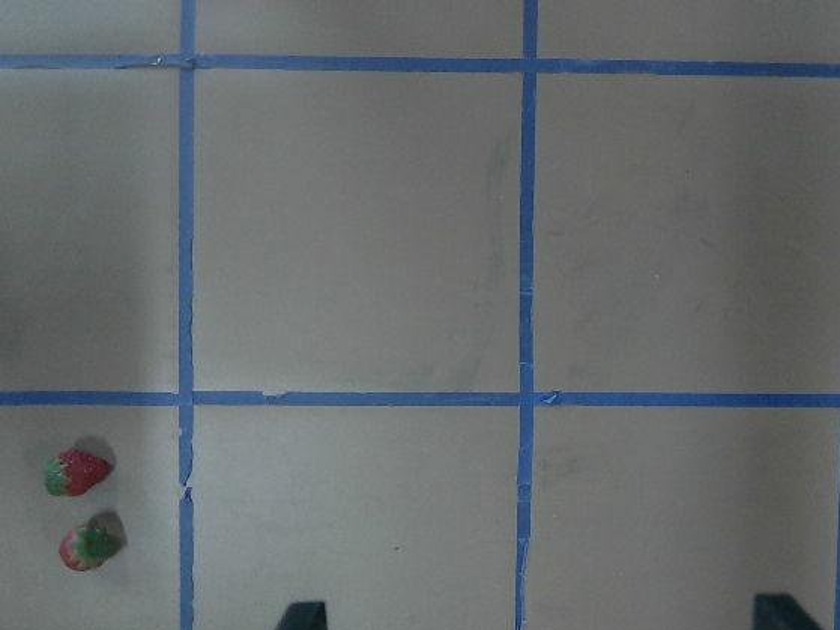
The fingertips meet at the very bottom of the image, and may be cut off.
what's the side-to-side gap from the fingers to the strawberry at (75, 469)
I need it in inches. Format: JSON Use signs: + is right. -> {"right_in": -11.6}
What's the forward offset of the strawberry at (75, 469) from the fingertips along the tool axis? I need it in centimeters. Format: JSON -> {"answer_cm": 31.1}
